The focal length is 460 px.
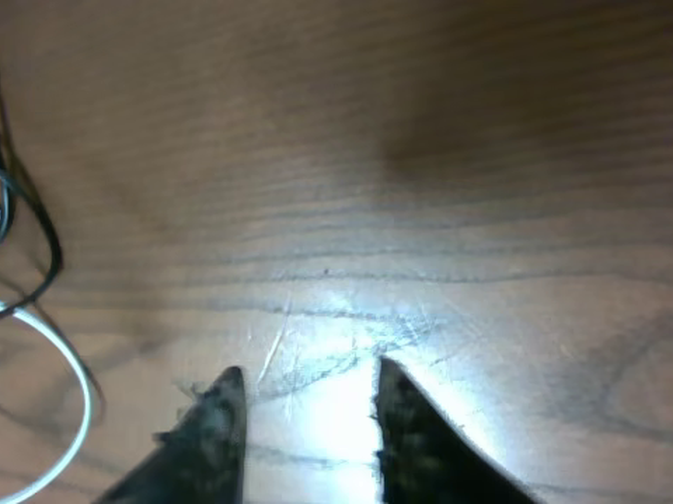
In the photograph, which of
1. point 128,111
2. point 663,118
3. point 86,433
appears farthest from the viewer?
point 86,433

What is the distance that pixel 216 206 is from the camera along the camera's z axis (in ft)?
0.56

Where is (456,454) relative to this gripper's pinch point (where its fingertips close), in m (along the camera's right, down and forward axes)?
(0.024, -0.007, -0.032)

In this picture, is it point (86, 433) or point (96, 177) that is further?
point (86, 433)

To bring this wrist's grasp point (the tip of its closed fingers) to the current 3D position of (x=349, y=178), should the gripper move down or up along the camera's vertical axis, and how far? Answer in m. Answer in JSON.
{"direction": "up", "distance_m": 0.060}

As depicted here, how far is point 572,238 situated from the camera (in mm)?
150

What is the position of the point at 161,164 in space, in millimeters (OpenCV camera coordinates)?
(-68, -34, 171)

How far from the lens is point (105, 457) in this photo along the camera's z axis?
0.674 ft

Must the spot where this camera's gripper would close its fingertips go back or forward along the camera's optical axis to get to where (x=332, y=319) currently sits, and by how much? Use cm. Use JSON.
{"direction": "forward", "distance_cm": 7.6}

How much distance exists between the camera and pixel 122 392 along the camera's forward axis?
196 mm

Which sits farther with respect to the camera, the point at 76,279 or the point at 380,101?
the point at 76,279

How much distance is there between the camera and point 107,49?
0.17 m

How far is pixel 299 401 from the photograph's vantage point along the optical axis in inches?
7.09

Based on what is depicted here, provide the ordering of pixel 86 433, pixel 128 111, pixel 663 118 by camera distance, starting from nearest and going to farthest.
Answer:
pixel 663 118 → pixel 128 111 → pixel 86 433

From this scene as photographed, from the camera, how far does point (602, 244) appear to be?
149 millimetres

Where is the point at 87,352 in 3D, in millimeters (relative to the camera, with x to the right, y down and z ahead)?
(-112, 45, 196)

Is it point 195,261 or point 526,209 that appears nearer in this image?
point 526,209

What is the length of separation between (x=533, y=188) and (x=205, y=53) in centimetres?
12.1

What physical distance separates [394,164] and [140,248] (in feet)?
0.35

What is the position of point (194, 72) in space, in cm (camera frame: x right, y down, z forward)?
(-5.2, -6.6, 16.2)

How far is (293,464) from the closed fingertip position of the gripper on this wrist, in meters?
0.11

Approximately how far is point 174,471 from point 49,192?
6.68 inches

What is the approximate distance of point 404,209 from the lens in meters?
0.16

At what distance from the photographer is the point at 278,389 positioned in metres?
0.18

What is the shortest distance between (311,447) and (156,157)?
131 millimetres

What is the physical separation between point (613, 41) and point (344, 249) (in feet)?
0.34
